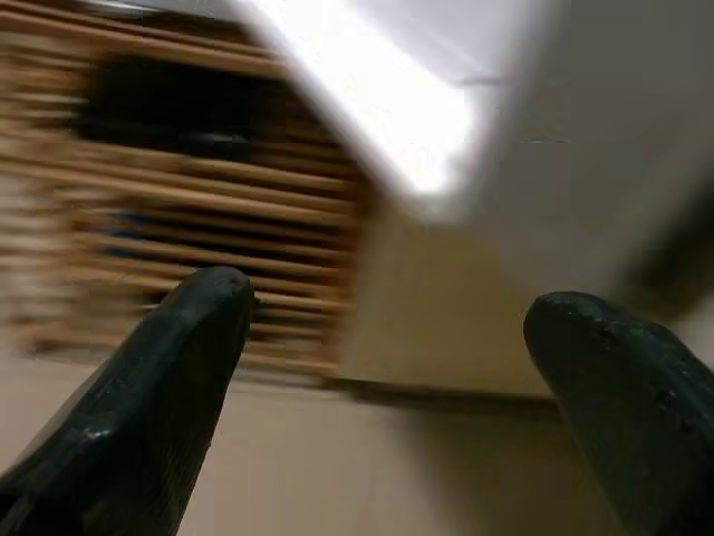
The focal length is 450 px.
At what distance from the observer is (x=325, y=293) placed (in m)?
0.797

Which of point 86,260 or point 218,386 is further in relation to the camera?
point 86,260

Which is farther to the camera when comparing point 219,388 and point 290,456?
point 290,456

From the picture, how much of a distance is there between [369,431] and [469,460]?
0.200 metres

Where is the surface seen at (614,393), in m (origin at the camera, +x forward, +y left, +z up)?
(0.075, -0.044, -0.022)

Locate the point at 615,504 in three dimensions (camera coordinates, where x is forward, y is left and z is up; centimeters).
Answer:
(7.6, -4.5, -4.2)

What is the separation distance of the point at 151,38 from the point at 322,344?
0.628m

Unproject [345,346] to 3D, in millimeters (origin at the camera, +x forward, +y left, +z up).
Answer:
(820, 19, -157)

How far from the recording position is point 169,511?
0.067 metres

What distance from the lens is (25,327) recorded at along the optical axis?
35.04 inches

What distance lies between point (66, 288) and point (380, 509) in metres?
0.720

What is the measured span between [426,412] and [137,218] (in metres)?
0.668

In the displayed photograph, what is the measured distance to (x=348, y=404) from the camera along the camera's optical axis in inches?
35.40

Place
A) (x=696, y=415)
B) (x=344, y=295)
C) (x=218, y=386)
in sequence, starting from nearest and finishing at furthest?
(x=696, y=415)
(x=218, y=386)
(x=344, y=295)

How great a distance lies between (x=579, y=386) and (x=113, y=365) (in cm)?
8.0

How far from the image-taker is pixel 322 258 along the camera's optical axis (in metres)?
0.800

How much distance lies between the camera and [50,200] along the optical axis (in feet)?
2.572

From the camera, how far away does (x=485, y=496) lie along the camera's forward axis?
2.726 ft

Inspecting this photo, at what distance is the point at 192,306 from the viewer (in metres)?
0.076

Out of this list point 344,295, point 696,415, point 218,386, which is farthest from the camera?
point 344,295

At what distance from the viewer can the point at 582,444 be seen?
8.5cm

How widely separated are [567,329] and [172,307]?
0.241 ft

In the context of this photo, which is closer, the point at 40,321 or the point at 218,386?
the point at 218,386
